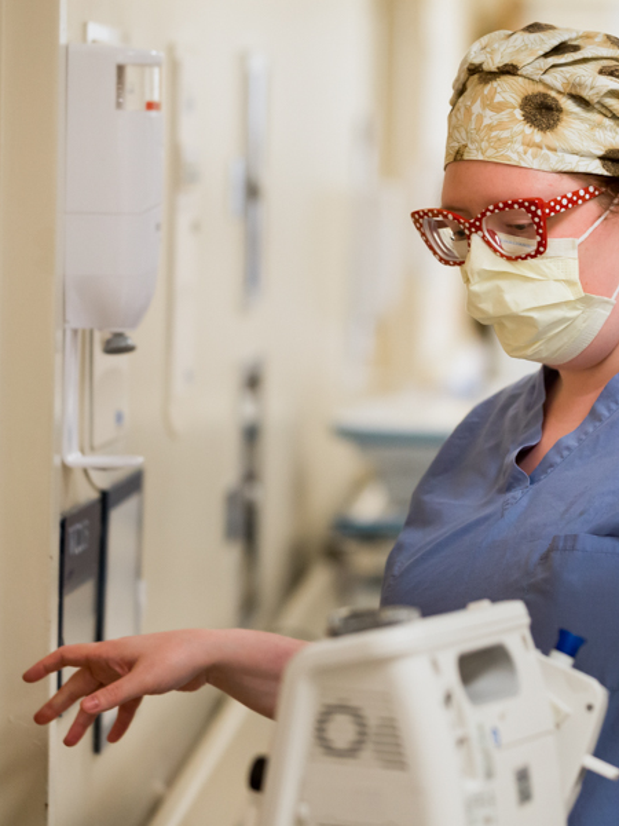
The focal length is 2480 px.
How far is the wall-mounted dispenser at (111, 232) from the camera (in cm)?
204.5
